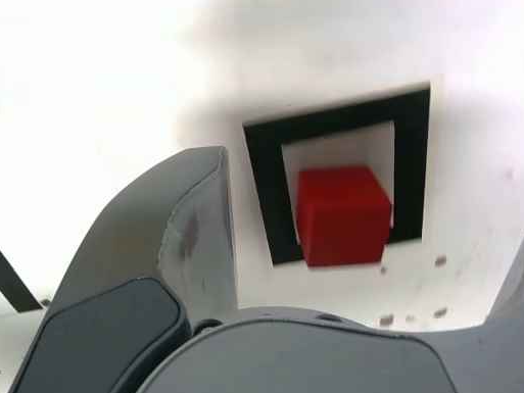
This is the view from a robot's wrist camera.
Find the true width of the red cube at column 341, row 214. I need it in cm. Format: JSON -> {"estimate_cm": 5.3}
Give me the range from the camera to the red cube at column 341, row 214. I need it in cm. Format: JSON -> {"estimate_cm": 20.2}
